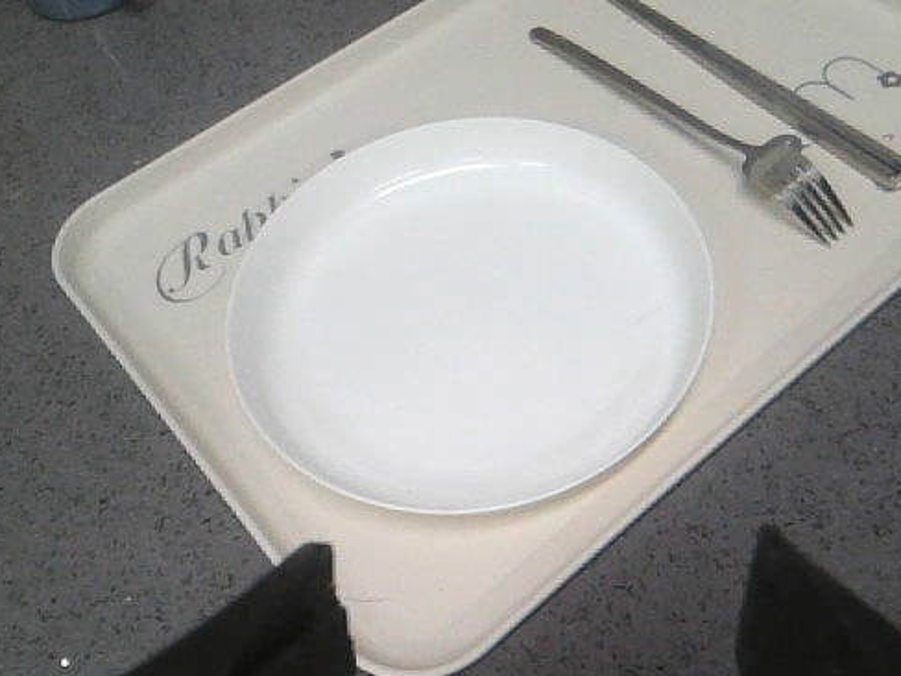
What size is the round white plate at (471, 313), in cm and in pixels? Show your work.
Real size: about 18.2 cm
Edges: (229, 315), (711, 315)
Size in pixels = 711 - 229 = 482 px
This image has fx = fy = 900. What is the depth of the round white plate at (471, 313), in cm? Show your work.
Distance from the camera = focal length * real size / size in pixels = 900 * 18.2 / 482 = 34.0 cm
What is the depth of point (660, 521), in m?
0.31
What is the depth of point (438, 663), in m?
0.29
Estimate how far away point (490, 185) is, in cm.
39.1
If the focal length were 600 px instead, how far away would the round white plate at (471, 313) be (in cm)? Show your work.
Distance from the camera = focal length * real size / size in pixels = 600 * 18.2 / 482 = 22.7 cm
